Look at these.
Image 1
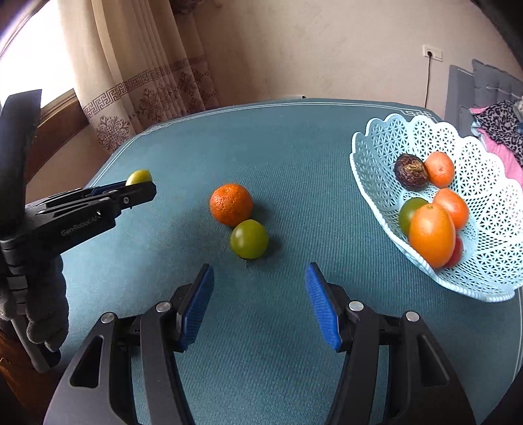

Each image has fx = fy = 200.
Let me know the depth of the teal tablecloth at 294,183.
about 212 mm
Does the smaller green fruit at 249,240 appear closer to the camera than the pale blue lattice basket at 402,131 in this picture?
yes
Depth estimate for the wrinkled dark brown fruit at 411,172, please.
about 153 mm
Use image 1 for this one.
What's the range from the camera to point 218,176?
about 247 mm
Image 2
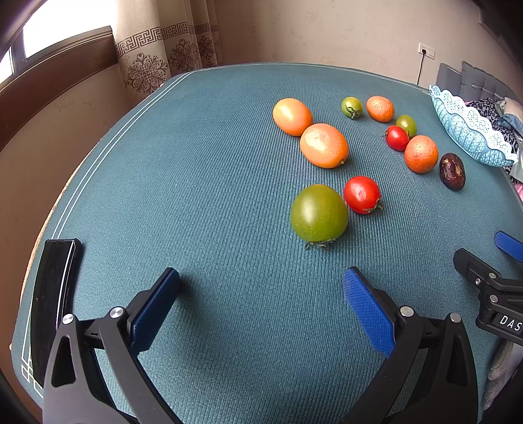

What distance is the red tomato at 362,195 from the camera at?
about 125 mm
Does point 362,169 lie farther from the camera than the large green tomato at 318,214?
yes
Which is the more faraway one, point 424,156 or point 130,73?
point 130,73
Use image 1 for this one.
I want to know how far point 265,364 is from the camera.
about 107 mm
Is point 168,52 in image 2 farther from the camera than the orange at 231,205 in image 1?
yes
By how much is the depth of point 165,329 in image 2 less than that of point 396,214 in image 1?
56 mm
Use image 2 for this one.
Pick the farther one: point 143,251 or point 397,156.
point 397,156
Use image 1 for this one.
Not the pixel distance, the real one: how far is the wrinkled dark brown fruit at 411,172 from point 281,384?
about 211 mm
